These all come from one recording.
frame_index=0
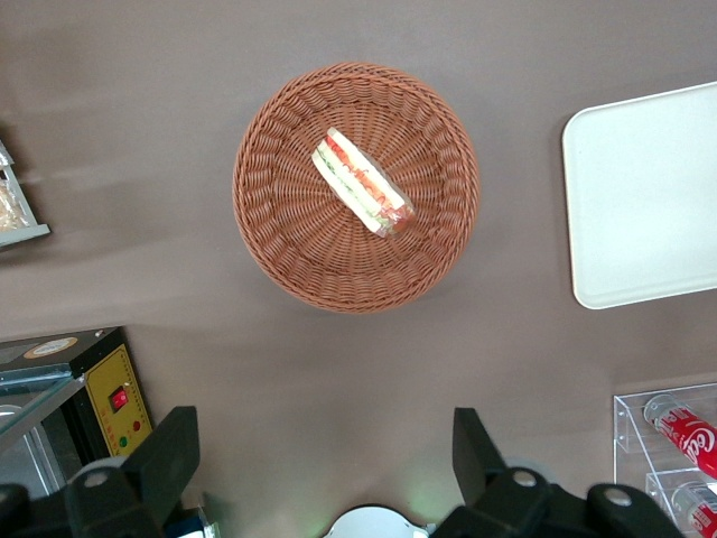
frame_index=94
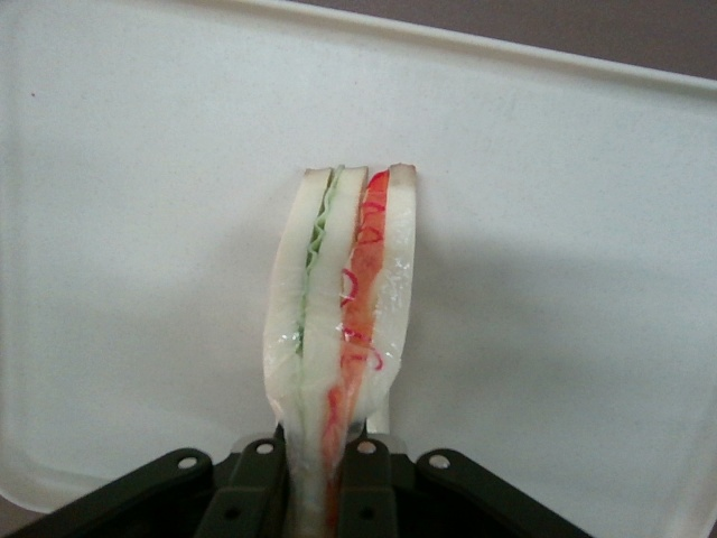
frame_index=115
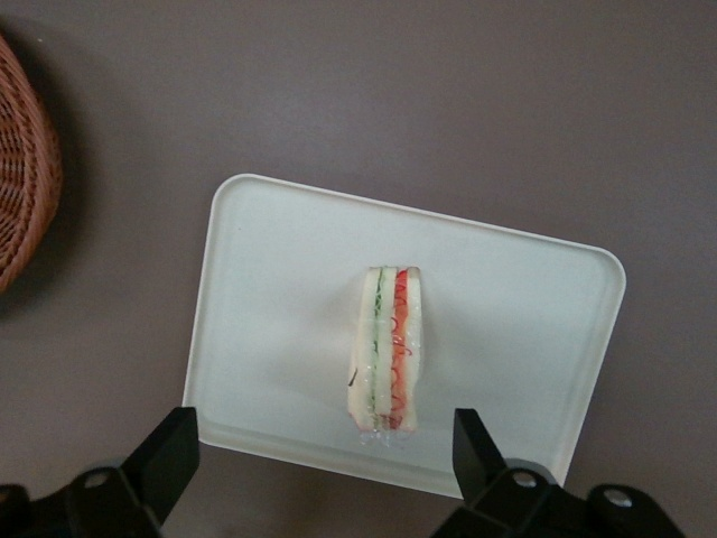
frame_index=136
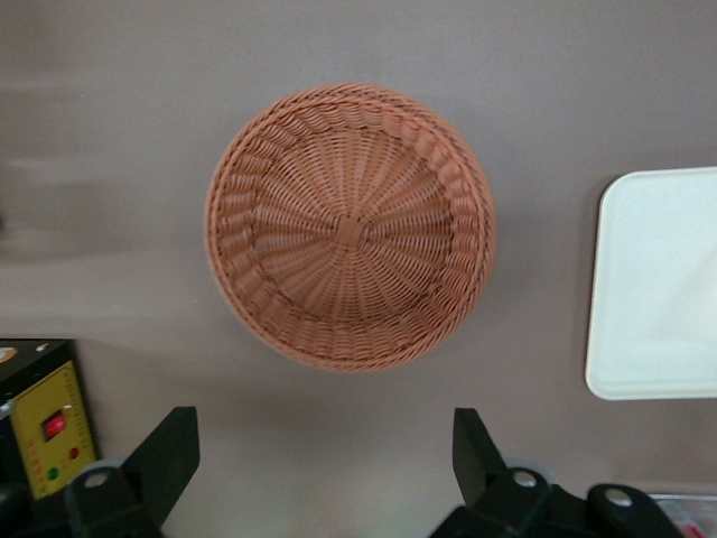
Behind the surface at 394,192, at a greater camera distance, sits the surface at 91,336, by 3.7in.
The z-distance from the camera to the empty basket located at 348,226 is 18.7in.
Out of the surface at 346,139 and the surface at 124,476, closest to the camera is the surface at 124,476.
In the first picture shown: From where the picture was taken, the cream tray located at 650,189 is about 22.1in away.
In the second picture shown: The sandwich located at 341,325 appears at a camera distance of 5.6in.
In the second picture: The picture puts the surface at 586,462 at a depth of 8.8in.
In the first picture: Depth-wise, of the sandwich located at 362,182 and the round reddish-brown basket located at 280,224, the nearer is the sandwich.
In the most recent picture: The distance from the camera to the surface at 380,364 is 18.7in.
